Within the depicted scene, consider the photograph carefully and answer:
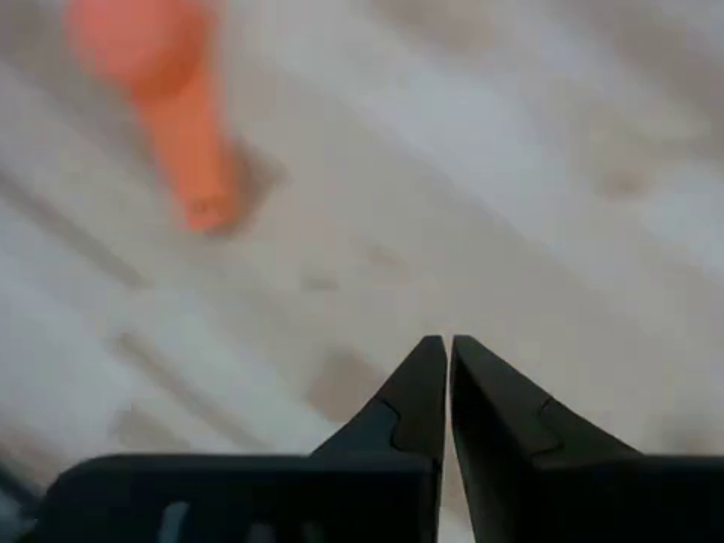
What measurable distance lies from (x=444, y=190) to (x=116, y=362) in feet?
0.655

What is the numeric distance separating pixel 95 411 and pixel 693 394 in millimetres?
315

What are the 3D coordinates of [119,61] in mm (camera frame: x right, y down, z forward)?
(-120, -105, 253)

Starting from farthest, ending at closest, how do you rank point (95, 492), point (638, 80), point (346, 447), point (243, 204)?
point (243, 204)
point (638, 80)
point (346, 447)
point (95, 492)

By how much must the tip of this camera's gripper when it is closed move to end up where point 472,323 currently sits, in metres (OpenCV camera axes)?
(0.035, 0.007, 0.130)

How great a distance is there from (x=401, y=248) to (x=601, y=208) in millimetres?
96

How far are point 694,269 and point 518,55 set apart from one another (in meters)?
0.129

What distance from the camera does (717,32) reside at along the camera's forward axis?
0.664ft

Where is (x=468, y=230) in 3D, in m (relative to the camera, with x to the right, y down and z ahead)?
(0.052, -0.020, 0.233)

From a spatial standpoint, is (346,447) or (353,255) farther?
(353,255)

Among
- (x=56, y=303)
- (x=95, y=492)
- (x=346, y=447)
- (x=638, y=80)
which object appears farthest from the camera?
(x=56, y=303)

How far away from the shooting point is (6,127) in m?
0.273

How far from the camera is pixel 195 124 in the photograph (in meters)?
0.251

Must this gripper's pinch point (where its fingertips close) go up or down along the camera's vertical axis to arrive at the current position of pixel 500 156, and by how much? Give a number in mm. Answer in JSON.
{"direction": "up", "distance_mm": 74}

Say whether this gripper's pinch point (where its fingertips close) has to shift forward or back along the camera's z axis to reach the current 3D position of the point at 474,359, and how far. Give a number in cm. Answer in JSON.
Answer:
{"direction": "back", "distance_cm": 1.9}

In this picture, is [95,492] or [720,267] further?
[720,267]

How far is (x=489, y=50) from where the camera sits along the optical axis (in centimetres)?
22.2

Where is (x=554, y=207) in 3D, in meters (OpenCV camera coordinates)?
(0.091, -0.030, 0.224)

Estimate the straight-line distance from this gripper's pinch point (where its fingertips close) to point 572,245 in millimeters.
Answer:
145

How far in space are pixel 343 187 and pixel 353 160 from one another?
14mm

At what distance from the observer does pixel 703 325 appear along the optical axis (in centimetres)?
21.7

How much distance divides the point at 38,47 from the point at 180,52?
80mm

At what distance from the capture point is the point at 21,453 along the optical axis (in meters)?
0.297

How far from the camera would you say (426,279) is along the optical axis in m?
0.240

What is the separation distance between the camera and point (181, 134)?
25.2cm

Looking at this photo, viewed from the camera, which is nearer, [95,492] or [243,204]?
[95,492]

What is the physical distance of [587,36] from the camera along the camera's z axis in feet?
0.699
